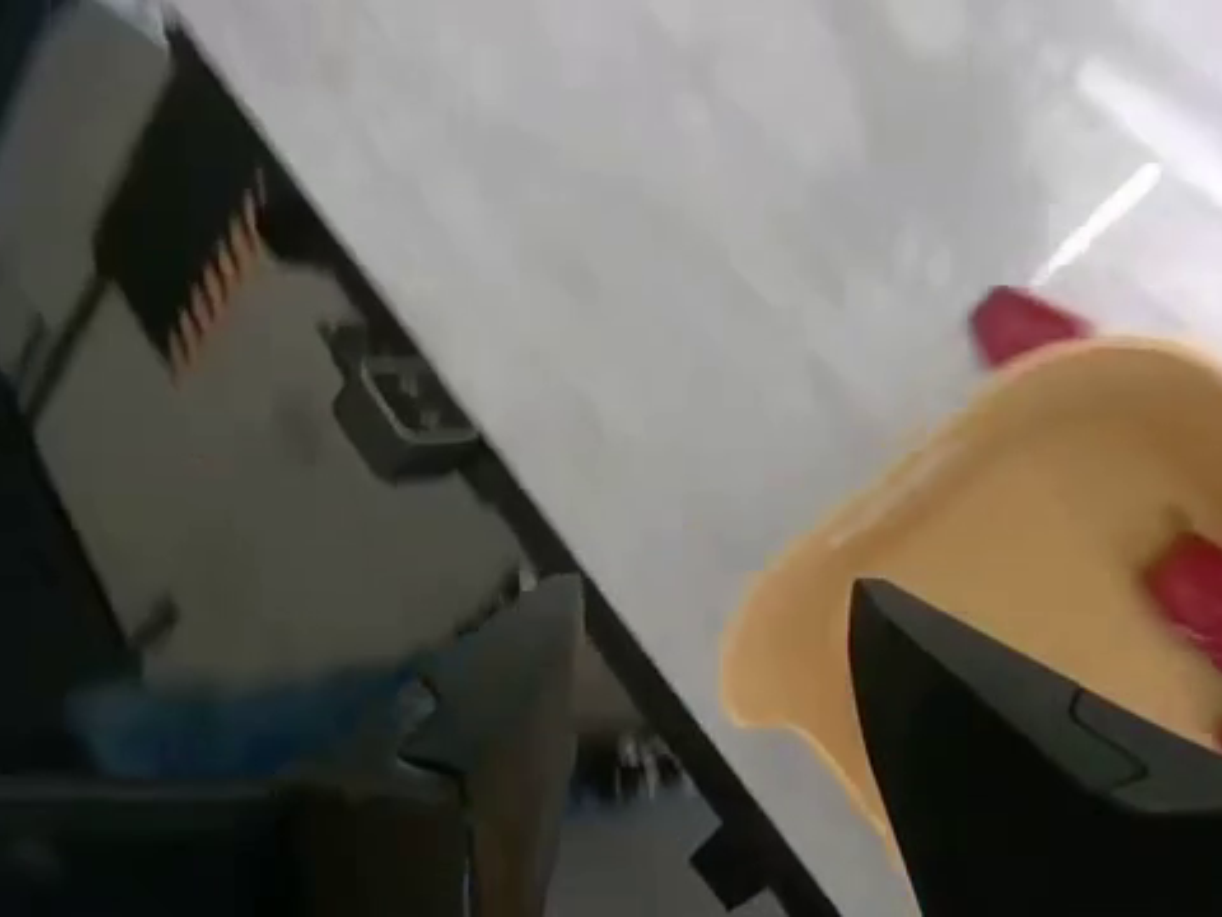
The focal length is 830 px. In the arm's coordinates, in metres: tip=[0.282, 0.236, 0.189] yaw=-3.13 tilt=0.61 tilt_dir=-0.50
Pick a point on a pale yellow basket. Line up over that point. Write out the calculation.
Pale yellow basket: pixel (1024, 551)
Where the gripper would land: (976, 485)
Offset right in the image ~ 0.015 m
Offset up in the image ~ -0.021 m
Image right, in the arm's axes = (cos(yaw), sin(yaw)) = (cos(-3.13), sin(-3.13)) = (-1.000, -0.012)
Image up, in the arm's axes = (-sin(yaw), cos(yaw)) = (0.012, -1.000)
Move = offset right * image right + offset up * image up = 0.015 * (-1.000, -0.012) + (-0.021) * (0.012, -1.000) = (-0.015, 0.021) m
New position = tip + move = (0.282, 0.236) + (-0.015, 0.021) = (0.267, 0.257) m
Distance to move = sqrt((-0.015)**2 + 0.021**2) = 0.026 m
Already lined up (within 0.02 m)? 0.026 >= 0.02, so no
